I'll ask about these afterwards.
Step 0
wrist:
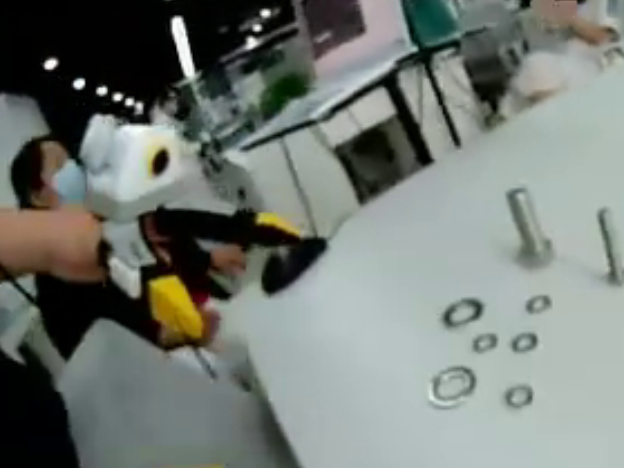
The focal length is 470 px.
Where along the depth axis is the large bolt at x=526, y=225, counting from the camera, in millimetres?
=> 350
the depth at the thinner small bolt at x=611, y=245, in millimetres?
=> 277
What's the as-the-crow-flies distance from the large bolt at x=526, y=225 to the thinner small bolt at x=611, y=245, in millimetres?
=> 81
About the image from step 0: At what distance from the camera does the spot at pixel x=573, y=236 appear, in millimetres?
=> 366
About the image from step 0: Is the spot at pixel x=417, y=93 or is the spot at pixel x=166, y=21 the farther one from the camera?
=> spot at pixel x=166, y=21
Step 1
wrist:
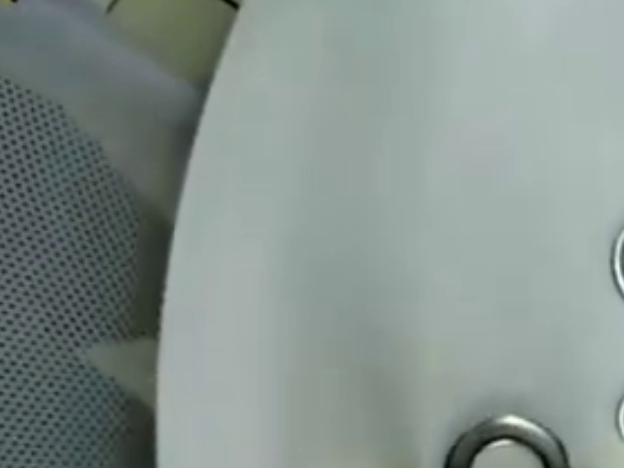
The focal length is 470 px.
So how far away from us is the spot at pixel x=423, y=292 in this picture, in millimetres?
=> 136
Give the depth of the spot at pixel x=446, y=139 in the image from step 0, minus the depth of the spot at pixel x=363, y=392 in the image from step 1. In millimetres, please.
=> 2060
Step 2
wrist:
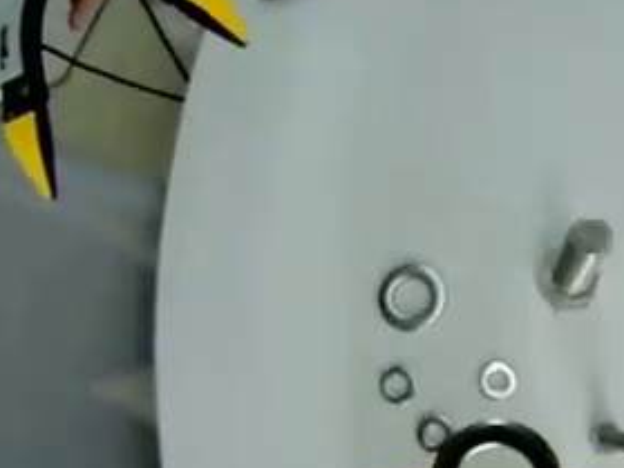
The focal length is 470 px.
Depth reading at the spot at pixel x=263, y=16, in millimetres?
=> 384
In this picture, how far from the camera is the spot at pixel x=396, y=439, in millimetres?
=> 220
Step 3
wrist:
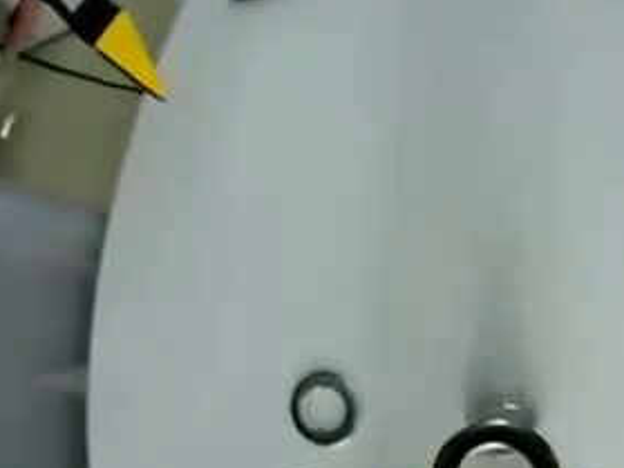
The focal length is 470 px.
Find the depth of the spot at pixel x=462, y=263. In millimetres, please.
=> 217
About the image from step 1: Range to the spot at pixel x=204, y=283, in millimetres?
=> 165
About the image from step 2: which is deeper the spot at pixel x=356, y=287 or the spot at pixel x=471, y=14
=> spot at pixel x=471, y=14
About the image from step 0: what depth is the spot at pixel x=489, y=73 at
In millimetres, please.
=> 2603
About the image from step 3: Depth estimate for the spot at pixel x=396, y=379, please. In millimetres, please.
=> 210
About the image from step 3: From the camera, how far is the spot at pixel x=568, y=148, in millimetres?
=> 217
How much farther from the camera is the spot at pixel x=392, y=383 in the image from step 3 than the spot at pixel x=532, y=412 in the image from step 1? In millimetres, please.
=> 99
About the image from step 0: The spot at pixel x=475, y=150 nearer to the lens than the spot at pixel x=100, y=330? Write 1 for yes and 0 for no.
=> 0
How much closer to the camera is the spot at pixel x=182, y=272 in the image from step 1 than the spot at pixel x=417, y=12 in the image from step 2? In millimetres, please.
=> 156
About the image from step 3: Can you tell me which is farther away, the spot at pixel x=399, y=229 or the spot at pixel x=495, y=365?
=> spot at pixel x=399, y=229
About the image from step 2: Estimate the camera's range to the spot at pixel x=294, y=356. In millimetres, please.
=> 257
